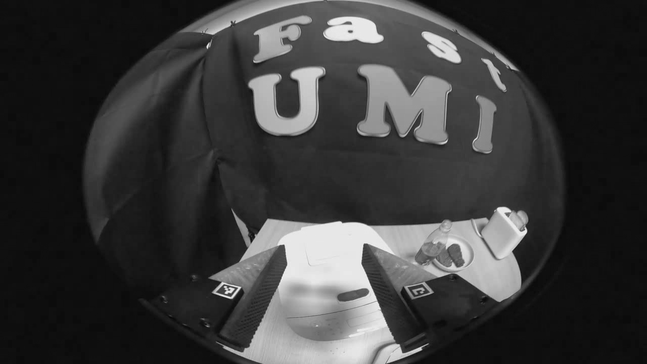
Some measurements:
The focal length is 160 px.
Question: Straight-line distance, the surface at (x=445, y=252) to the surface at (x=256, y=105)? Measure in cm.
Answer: 89.5 cm

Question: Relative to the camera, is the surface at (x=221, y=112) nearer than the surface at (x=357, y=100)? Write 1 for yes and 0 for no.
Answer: 0

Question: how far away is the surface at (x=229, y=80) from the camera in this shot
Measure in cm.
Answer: 48.3 cm

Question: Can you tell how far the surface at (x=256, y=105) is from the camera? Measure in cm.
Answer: 51.6 cm

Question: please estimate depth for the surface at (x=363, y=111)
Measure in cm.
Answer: 45.8 cm

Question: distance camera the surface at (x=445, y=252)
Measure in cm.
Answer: 37.2 cm

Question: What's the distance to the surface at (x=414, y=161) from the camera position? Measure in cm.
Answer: 50.0 cm

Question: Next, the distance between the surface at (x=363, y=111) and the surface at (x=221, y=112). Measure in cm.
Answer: 60.6 cm

